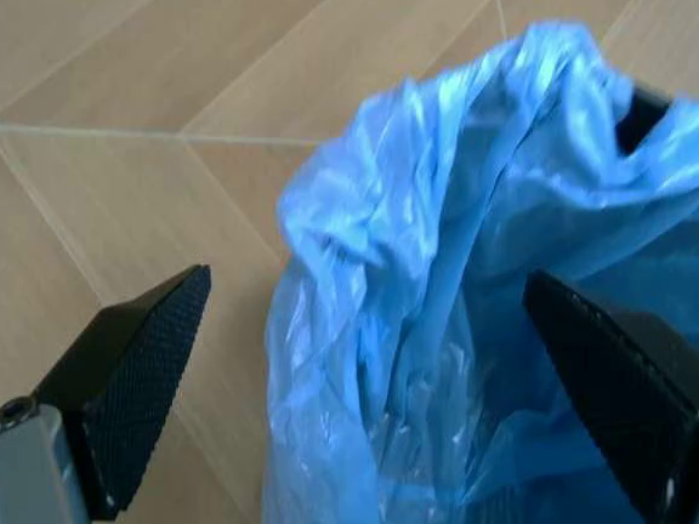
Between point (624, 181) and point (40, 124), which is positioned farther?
point (40, 124)

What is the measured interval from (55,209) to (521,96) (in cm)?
41.9

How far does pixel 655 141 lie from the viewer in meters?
0.174

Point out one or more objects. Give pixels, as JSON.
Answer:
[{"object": "crinkled light-blue bag", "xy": [472, 296]}]

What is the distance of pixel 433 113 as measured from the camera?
16.1cm

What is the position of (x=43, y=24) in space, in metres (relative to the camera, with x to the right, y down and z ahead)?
(-0.351, -0.203, 0.440)

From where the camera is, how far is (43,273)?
35.7cm

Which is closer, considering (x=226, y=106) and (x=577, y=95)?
(x=577, y=95)

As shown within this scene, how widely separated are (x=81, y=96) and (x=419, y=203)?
42.5 centimetres

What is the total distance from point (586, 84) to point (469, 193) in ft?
0.198

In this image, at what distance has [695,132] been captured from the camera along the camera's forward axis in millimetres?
172

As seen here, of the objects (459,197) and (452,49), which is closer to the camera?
(459,197)

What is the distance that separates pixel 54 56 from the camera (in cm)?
42.9

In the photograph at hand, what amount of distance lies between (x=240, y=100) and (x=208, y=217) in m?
0.114

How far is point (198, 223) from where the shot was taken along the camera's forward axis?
1.276 ft

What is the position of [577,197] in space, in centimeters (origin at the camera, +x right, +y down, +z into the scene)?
(10.8, -2.3, 19.0)

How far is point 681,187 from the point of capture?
175 millimetres

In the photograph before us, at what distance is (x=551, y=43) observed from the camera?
16.3 centimetres
